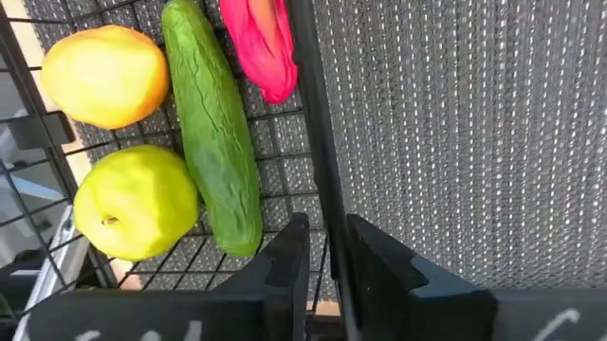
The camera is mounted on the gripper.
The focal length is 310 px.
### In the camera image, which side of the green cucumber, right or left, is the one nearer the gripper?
right

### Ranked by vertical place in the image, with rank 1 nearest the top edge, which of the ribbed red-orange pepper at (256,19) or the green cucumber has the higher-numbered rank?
the green cucumber

